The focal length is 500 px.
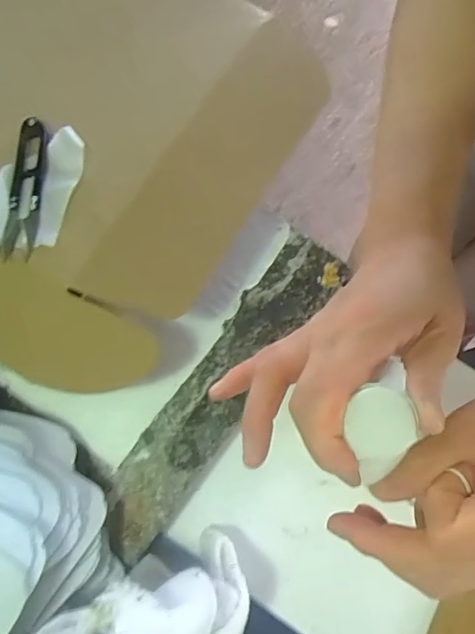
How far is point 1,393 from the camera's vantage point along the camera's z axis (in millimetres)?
409

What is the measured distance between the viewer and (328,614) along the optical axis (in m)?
0.386

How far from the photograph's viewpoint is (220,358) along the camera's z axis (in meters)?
0.413

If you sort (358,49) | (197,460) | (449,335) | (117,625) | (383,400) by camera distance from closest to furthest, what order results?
1. (383,400)
2. (449,335)
3. (117,625)
4. (197,460)
5. (358,49)

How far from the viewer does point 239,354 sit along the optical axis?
413 millimetres

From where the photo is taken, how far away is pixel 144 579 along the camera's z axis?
374 millimetres

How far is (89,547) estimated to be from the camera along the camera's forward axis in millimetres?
345

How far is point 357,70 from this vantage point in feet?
4.627

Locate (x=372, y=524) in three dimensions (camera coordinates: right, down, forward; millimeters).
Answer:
(62, 95, 223)

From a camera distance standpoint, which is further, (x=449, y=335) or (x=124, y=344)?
(x=124, y=344)

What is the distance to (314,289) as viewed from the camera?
42.5 cm

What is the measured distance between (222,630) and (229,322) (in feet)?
0.742

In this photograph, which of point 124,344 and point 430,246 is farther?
point 124,344

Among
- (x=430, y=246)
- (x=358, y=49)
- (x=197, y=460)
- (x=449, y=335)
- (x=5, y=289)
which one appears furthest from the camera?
(x=358, y=49)

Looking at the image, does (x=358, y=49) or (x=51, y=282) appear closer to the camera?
(x=51, y=282)

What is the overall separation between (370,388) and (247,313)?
0.221m

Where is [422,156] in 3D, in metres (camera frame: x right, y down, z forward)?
(0.097, -0.084, 0.264)

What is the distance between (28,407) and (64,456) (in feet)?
0.206

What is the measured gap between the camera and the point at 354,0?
1.490m

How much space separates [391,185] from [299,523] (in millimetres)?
282

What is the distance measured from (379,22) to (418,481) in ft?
5.418

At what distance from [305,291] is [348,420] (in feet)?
0.750

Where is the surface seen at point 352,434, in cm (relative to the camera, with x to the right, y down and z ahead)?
(4.8, 4.9, 20.4)
